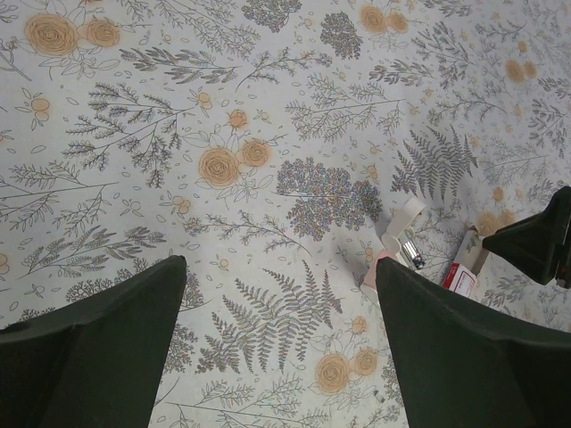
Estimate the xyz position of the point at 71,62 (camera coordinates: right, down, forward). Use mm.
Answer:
(-191, -138, 303)

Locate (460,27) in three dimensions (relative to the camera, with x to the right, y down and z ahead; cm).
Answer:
(25.4, -28.1, 50.3)

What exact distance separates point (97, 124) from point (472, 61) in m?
0.50

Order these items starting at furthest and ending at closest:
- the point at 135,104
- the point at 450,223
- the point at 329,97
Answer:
the point at 450,223 → the point at 329,97 → the point at 135,104

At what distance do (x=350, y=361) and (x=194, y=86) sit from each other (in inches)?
12.72

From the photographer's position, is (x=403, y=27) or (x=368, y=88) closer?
(x=368, y=88)

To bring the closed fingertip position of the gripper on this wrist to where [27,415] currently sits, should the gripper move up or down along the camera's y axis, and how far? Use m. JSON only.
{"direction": "down", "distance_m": 0.018}

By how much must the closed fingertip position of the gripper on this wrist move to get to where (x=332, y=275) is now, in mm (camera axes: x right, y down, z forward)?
(51, 41, 220)

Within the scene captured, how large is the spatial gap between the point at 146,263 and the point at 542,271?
1.276ft

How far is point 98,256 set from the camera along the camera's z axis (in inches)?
11.42

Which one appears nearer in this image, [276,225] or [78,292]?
[78,292]

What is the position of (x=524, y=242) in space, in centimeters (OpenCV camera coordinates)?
(25.1, 2.6, 36.4)

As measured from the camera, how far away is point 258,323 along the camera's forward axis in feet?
1.09

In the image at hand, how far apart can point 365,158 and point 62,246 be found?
0.32m

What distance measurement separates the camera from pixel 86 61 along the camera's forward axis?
307 mm

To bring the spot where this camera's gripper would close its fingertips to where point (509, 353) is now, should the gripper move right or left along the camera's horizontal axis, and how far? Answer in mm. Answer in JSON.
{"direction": "right", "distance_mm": 43}

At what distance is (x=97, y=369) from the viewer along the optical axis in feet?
0.27

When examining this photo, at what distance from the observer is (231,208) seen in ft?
1.11

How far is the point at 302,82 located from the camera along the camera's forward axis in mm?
389

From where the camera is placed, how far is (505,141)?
50.4 cm

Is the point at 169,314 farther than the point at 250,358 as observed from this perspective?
No

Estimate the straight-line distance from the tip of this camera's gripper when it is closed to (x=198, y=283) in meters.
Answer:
0.19

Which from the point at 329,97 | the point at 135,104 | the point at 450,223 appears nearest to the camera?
the point at 135,104

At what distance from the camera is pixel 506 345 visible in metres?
0.06

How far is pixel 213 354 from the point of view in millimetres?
313

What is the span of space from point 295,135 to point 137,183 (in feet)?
0.55
